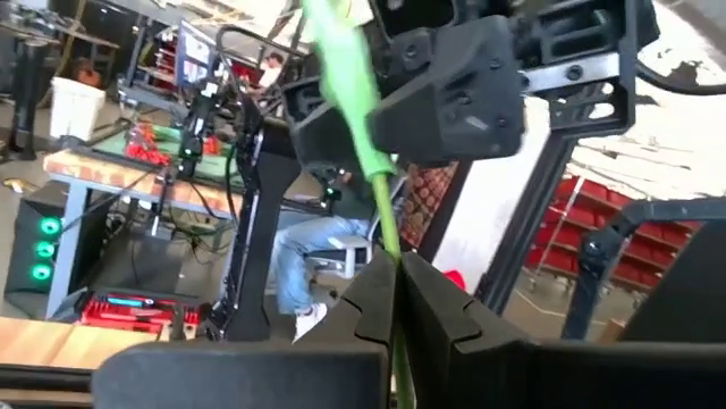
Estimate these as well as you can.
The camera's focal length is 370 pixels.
Query: How long would a straight line from the point at (x=271, y=176) to the point at (x=48, y=166) be?
Options: 4 feet | 2 feet
Result: 4 feet
Query: How far is the point at (x=465, y=186) to the point at (x=600, y=167)?
Options: 8 feet | 5 feet | 13 feet | 22 feet
Result: 8 feet
Query: The point at (x=116, y=136) is how far from the camera?
Options: 53 feet | 25 feet | 5 feet | 12 feet
Result: 5 feet
Query: How far away does the point at (x=600, y=167) sit from the point where this was shot?
Options: 15 feet | 34 feet | 22 feet | 9 feet
Result: 15 feet
